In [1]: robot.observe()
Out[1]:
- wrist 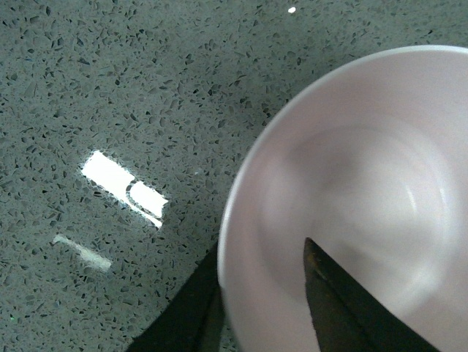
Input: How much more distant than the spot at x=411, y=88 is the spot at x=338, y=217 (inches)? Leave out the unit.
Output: 1.0
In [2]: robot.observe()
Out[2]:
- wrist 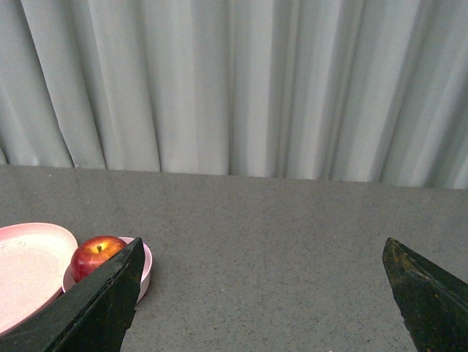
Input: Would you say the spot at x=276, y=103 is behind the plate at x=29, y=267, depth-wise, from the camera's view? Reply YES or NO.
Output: YES
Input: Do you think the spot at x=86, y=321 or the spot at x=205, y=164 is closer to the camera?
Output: spot at x=86, y=321
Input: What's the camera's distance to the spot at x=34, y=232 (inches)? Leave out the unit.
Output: 20.4
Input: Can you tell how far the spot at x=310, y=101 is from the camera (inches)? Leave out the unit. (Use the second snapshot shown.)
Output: 25.7
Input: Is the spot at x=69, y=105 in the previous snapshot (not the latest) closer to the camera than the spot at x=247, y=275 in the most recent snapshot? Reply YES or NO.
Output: YES
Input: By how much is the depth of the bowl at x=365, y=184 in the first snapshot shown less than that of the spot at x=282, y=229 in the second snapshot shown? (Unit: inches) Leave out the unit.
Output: 17.3
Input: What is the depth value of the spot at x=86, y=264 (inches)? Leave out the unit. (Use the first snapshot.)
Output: 4.7
